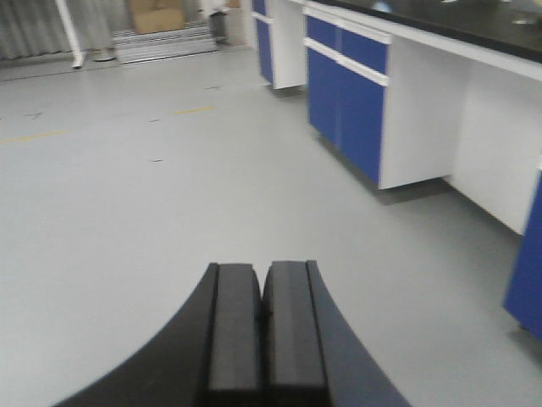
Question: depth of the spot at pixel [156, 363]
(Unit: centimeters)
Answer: 8.0

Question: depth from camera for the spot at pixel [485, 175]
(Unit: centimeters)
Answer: 156.4

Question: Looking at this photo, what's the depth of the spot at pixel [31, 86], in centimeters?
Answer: 366.5

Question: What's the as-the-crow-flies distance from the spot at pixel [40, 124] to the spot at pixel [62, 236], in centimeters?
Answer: 146.7

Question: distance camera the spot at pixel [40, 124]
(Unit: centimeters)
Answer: 283.8

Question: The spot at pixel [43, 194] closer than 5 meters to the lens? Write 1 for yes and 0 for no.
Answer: 1

